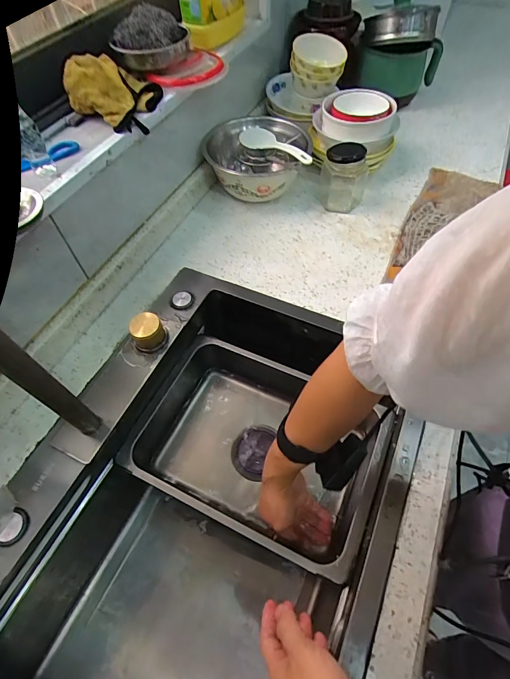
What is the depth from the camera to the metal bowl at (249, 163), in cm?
74.6
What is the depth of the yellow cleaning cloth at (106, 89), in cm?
56.5
